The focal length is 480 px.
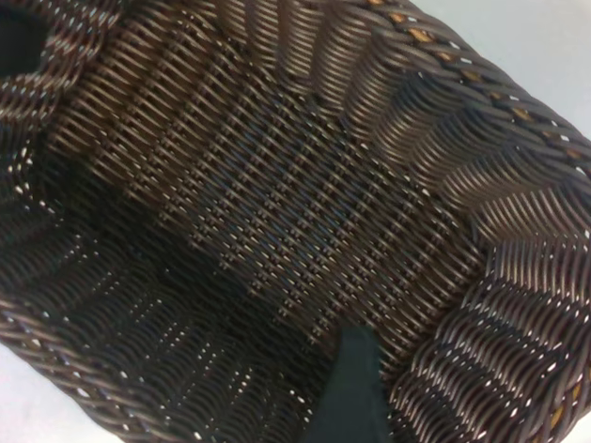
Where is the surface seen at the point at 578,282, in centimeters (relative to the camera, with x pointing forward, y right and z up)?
(20.8, 12.1, -2.6)

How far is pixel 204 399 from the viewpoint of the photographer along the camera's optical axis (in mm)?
220

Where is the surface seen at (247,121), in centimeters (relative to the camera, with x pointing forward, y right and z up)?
(27.1, -2.7, 5.6)

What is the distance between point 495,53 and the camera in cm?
27.3

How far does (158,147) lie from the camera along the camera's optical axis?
274 mm

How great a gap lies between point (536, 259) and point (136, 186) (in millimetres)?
214

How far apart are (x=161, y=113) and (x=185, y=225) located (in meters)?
0.07

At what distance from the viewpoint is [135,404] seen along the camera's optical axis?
19.4 centimetres

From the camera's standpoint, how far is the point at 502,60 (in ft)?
0.89

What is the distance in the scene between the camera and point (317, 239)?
27.5 cm

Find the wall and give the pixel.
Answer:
(502, 352)

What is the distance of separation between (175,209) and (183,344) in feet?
0.26

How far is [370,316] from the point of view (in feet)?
0.90

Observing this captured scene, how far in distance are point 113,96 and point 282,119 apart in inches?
3.80

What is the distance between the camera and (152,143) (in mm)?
274
